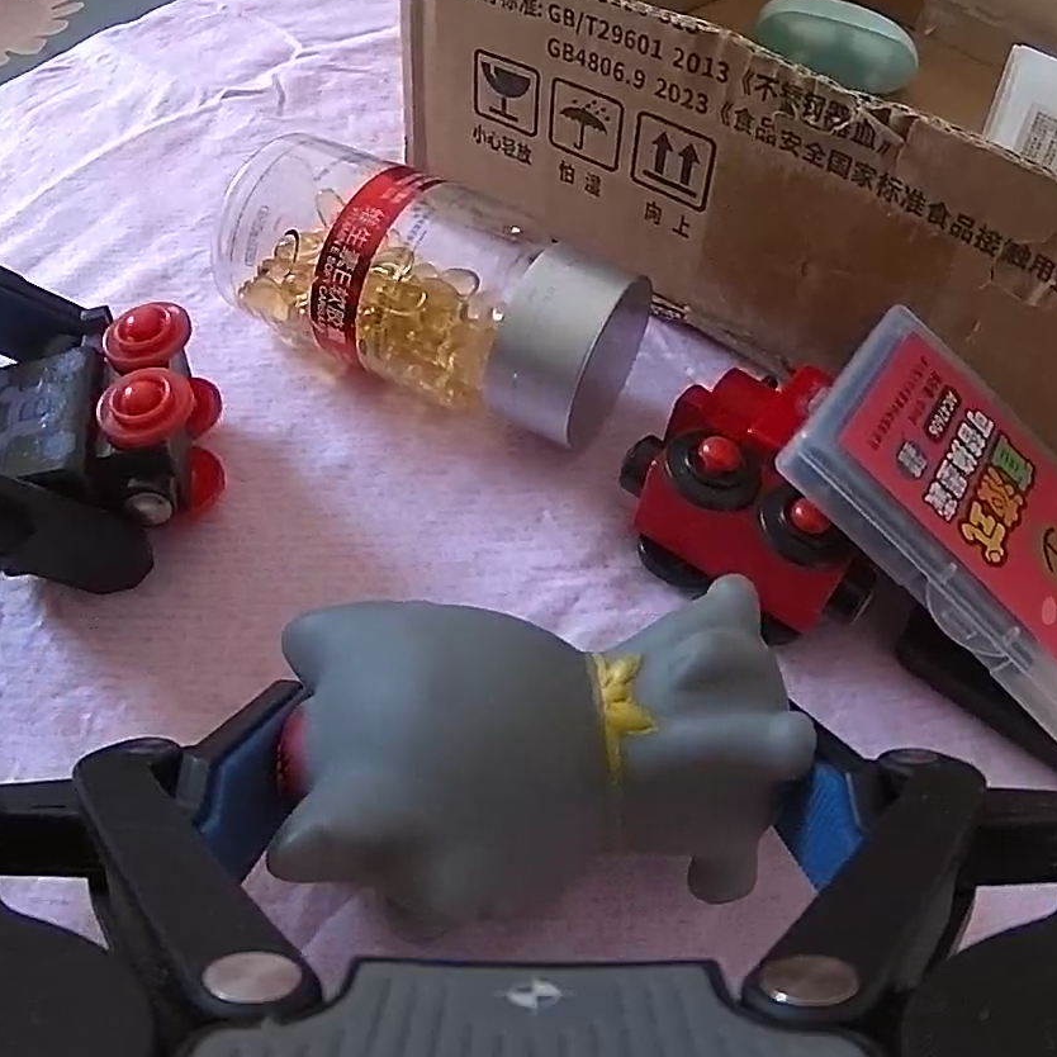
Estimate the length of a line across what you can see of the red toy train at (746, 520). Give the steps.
Real size ≈ 5.3 cm
Edge pixels: (715, 385), (775, 644)
Size in pixels = √((775 − 715)² + (644 − 385)²) = 266 px
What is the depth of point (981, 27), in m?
0.30
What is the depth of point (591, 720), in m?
0.12
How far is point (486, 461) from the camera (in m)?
0.20
